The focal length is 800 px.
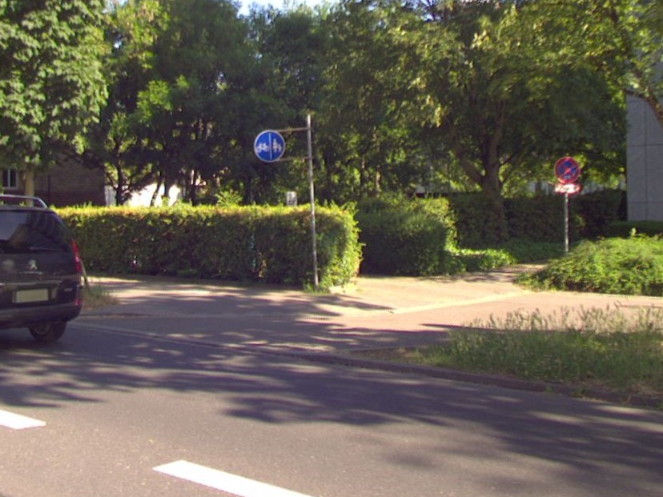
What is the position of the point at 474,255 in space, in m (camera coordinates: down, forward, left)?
(0.17, 24.12, -4.10)

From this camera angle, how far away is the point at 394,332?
11.4m

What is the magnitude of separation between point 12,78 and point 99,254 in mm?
6069

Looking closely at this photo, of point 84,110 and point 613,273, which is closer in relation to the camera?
point 84,110

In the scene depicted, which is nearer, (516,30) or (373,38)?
(516,30)

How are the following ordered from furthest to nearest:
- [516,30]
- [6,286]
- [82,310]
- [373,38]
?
[373,38]
[516,30]
[82,310]
[6,286]

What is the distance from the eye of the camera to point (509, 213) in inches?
1143

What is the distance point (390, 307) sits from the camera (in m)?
14.4

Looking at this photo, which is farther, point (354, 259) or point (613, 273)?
point (613, 273)

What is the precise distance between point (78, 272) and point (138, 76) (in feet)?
97.2

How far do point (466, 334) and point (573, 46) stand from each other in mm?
11972

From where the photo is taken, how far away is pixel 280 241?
15.8 meters

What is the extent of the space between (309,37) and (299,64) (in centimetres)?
203

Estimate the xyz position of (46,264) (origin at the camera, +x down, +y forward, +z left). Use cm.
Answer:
(17, 819, 301)

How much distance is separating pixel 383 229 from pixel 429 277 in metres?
1.66

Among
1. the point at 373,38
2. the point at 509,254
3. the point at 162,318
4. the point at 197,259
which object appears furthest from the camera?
the point at 373,38

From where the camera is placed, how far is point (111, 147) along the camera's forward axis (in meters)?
39.8

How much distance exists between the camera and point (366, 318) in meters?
13.0

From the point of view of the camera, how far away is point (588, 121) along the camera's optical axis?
2793 cm

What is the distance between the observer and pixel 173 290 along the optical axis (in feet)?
53.0

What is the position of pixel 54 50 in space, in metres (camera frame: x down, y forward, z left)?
(-3.29, 13.11, 4.76)

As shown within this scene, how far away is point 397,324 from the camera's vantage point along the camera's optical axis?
12329 millimetres

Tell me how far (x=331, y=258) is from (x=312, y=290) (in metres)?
0.69
